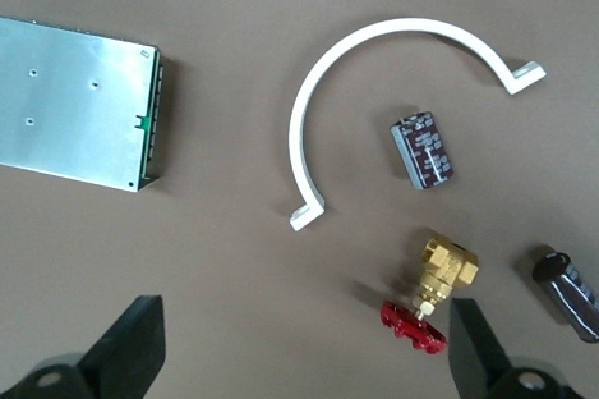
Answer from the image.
[request] Placing a thin print of this photo face down on a lightbox and looking down through the paper, which side would the electrolytic capacitor at [556, 274] appear on: left or right?
1. right 2. left
[reply] 2
[request] If you trim the photo inward from its right edge, which gets cut off first, the electrolytic capacitor at [556, 274] or the brass valve at [451, 266]?
1. the brass valve 2. the electrolytic capacitor
[reply] 2
[request] To protect a centred gripper from the brass valve at [451, 266], on which side should a bumper pad go, right or left?
1. right 2. left
[reply] 1
